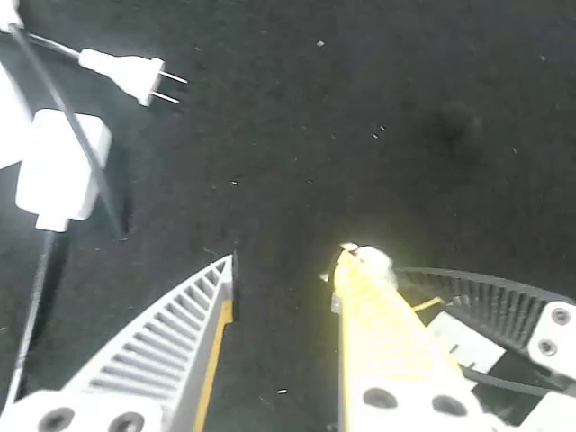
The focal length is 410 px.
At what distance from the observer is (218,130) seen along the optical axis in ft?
0.723

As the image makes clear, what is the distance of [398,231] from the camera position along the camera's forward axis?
0.221 metres

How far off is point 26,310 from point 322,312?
0.140 m

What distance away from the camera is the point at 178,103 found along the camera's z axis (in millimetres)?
221

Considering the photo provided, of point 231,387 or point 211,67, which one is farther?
point 211,67

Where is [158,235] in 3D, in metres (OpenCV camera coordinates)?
(-0.059, 0.012, 0.205)

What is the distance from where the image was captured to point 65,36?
221mm

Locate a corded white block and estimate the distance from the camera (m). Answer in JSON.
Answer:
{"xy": [54, 166], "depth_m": 0.185}

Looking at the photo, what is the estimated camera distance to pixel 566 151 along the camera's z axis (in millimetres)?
244

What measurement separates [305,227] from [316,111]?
0.067 metres

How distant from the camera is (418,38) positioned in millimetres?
249

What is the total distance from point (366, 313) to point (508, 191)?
18.2cm

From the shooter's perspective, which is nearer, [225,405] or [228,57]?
[225,405]

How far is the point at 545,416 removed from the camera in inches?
4.37

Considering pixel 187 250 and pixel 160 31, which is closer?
pixel 187 250

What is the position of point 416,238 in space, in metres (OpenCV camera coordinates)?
(0.075, 0.015, 0.221)

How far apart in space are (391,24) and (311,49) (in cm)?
5.3

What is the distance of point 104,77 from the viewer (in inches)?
8.56
